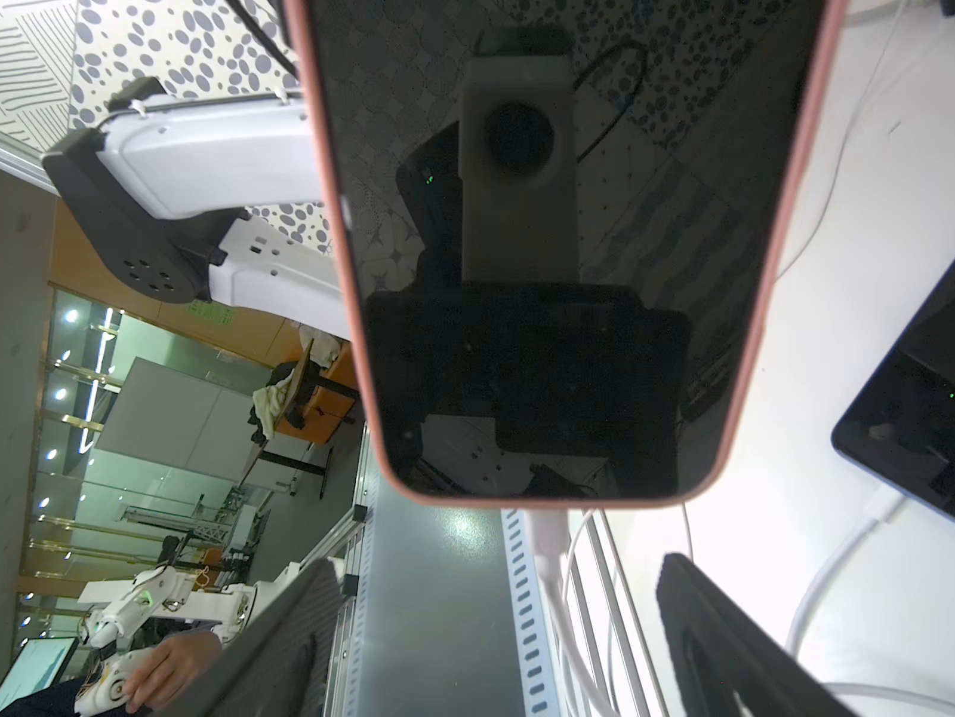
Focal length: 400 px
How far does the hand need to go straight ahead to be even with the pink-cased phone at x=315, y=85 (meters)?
0.007 m

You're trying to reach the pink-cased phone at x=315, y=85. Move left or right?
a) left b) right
a

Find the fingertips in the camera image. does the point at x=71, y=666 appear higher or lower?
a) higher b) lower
b

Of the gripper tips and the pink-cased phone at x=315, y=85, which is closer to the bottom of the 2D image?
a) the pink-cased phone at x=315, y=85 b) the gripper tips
b

